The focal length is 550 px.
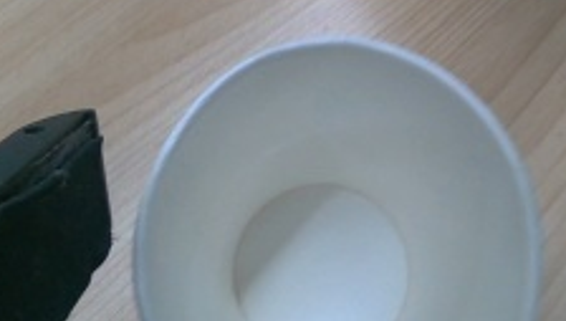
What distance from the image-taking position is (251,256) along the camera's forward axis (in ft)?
0.567

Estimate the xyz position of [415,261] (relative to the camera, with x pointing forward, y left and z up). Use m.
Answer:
(0.164, -0.040, -0.030)

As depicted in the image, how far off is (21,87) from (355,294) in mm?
131

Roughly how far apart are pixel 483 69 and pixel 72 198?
0.149 meters

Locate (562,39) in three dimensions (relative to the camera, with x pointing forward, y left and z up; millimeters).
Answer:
(189, -100, 44)

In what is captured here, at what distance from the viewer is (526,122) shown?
0.181 metres

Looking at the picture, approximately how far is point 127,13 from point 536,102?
0.482 ft

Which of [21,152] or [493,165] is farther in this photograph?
[493,165]

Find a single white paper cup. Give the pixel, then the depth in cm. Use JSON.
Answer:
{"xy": [337, 246], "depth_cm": 17.3}

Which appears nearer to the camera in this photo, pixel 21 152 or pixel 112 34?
pixel 21 152

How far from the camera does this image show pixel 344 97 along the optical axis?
0.126 meters

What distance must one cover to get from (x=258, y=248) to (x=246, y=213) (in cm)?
1.3

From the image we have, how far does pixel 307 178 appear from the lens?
0.173m

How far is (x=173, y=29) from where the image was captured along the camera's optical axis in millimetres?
195

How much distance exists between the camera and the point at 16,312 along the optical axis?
73mm

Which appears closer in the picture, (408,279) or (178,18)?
(408,279)

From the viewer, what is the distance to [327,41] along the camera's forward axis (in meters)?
0.106

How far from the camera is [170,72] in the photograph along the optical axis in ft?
0.626
